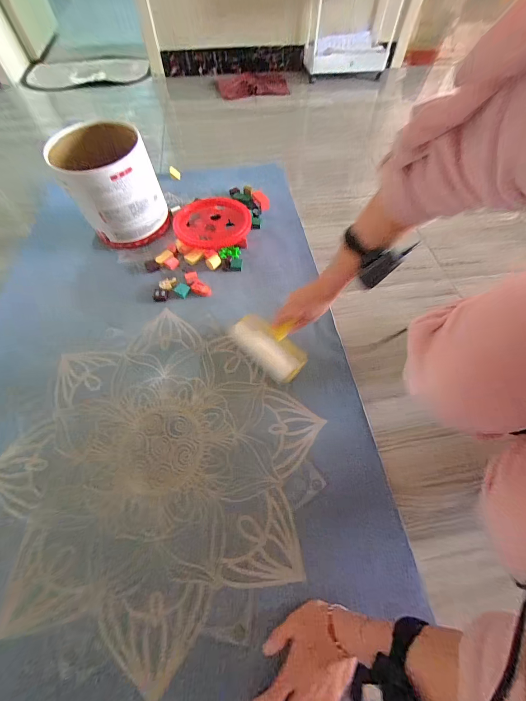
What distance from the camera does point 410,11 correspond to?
1.24 m

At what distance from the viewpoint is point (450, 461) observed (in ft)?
1.61

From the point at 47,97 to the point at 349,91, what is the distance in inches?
57.76

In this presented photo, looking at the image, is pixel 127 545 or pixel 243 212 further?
pixel 243 212

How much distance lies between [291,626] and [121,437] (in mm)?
404

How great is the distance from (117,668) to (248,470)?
299 millimetres

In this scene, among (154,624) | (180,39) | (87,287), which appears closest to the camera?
(154,624)

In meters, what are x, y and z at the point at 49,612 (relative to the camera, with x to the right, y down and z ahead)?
(-0.309, 0.380, 0.383)

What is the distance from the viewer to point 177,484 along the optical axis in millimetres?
466

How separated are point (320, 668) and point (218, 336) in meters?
0.55

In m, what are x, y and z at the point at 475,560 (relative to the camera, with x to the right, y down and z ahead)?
(0.336, 0.332, 0.417)

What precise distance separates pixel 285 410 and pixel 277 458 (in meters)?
0.09

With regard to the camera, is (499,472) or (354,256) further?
(354,256)

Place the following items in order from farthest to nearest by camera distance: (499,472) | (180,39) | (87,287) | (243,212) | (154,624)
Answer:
(180,39), (243,212), (87,287), (154,624), (499,472)

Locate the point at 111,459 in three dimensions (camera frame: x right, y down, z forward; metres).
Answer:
(-0.278, 0.199, 0.484)

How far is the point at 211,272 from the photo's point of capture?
700 mm

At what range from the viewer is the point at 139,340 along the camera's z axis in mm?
597

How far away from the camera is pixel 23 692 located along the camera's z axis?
1.112 feet

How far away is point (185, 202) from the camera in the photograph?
88.8cm

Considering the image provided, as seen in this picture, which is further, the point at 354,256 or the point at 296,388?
the point at 296,388

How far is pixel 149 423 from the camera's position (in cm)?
51.9

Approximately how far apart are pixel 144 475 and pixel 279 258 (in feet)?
1.99

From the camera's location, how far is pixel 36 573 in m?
0.40
